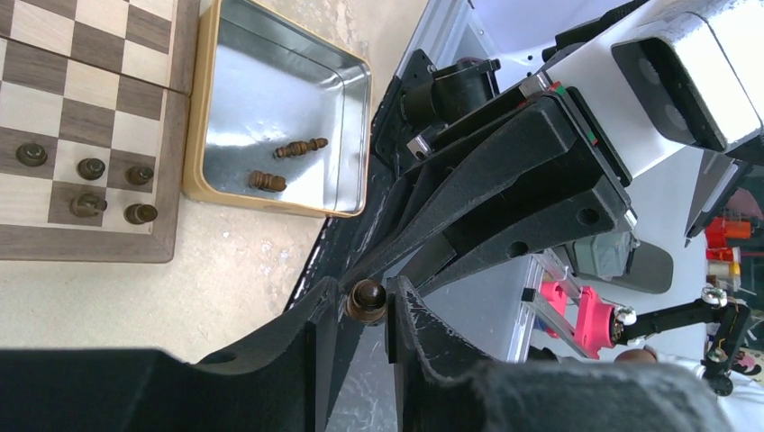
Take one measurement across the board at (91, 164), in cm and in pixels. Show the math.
Physical size ≈ 14.3 cm
Opposite edges: (90, 260), (94, 66)
Apparent size = √((94 − 90)² + (260 − 66)²) = 194 px
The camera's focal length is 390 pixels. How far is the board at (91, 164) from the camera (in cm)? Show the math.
Depth = focal length × physical size ÷ apparent size = 390 × 14.3 ÷ 194 = 28.7 cm
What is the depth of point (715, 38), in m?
0.103
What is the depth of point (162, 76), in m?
0.317
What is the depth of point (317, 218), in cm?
45.6
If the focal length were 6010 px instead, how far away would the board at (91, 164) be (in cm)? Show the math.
Depth = focal length × physical size ÷ apparent size = 6010 × 14.3 ÷ 194 = 443.0 cm
